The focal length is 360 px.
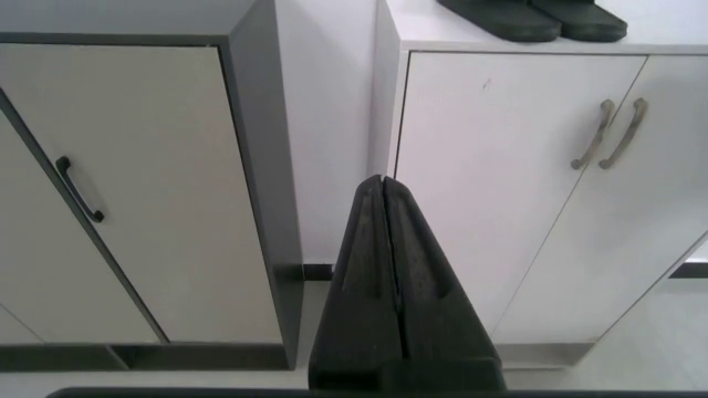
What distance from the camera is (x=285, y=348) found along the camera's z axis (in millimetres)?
635

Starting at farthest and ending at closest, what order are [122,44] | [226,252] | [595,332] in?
1. [595,332]
2. [226,252]
3. [122,44]

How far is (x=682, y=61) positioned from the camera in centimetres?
29.5

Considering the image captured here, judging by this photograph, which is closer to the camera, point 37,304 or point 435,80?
point 435,80

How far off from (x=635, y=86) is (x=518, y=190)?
0.133 meters

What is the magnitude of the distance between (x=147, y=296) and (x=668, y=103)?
64.6 cm

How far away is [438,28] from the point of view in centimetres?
29.3

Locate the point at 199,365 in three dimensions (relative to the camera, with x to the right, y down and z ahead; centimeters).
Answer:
(-29.6, 31.0, 68.8)

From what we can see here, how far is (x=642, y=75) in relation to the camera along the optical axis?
30.1cm

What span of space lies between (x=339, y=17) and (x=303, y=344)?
0.606 m

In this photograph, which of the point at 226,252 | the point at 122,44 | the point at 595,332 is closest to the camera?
the point at 122,44

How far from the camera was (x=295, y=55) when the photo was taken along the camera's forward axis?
1.610 ft

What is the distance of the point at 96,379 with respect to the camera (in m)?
0.685

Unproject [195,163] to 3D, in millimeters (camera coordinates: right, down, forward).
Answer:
(-156, -40, 353)

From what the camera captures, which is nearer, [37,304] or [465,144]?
[465,144]

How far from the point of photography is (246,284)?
1.629 ft

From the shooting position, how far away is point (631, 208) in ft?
1.350

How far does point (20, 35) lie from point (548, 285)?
634mm

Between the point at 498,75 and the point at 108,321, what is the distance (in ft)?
2.061

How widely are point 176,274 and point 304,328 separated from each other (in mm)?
359

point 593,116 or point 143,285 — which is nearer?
point 593,116

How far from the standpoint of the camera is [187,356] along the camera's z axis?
69.3 cm

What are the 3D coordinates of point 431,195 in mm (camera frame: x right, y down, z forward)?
(82, -9, 382)
